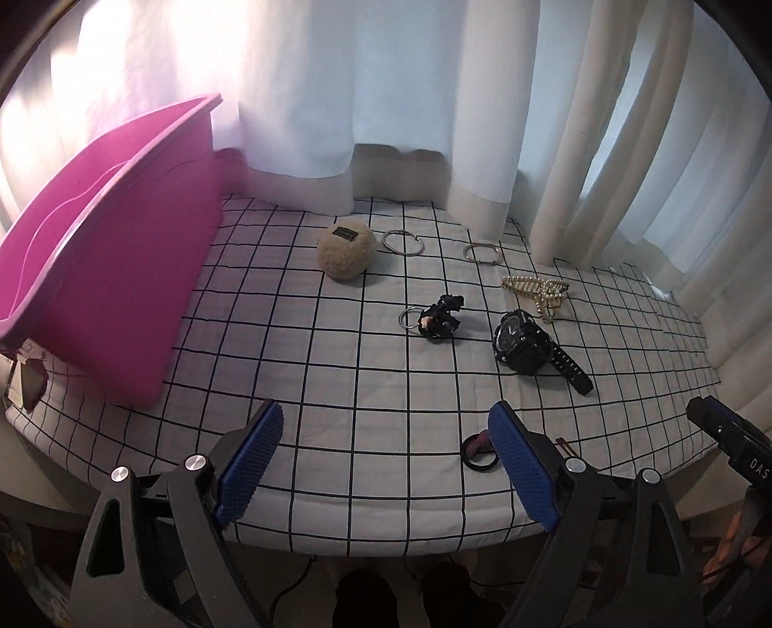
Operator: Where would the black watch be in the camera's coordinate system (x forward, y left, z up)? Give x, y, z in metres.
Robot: [0.251, -0.129, -0.020]
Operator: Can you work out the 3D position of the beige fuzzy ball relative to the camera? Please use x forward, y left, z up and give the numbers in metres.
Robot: [0.304, 0.043, 0.074]
